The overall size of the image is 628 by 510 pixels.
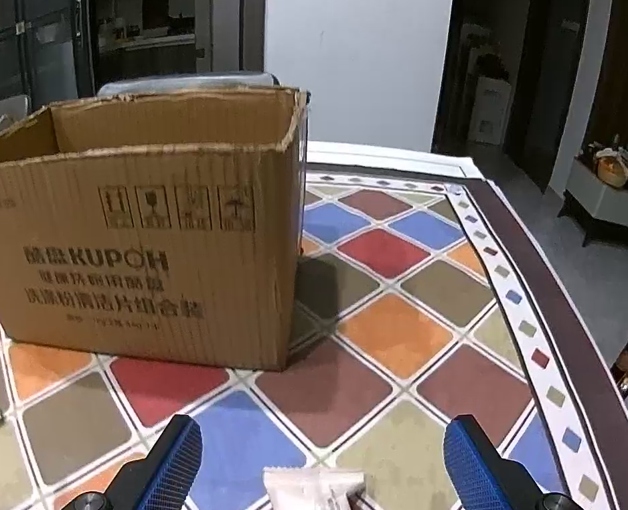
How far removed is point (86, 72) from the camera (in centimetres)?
136.0

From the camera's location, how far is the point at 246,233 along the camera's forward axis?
7.78 inches

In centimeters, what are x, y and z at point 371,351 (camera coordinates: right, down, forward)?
(4.0, 6.7, 27.9)

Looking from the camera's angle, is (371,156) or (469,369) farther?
(371,156)

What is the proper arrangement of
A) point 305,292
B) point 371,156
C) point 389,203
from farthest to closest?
point 371,156 > point 389,203 > point 305,292

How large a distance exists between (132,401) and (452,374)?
21.4 cm

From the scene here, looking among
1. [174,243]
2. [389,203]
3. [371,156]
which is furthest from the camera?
[371,156]

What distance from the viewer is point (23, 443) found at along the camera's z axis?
19.4 cm

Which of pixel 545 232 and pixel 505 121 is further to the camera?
pixel 505 121

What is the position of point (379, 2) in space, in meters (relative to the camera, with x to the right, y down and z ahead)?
(0.199, -0.816, 1.133)

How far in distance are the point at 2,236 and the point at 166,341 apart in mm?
129

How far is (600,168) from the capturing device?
174.4cm

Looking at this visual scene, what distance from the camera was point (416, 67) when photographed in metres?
1.247

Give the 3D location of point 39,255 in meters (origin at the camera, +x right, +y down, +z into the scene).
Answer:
(-0.166, -0.005, 0.211)

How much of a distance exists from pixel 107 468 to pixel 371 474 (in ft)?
0.496

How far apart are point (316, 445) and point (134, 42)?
370.6 cm

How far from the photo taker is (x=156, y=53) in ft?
9.869

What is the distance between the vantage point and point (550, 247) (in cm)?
189.3

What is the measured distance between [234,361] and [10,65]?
195.0 centimetres

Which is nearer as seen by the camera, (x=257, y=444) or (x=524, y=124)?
(x=257, y=444)

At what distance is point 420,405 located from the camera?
24.1cm

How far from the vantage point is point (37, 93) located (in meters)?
1.429

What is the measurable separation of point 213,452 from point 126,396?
7.4cm
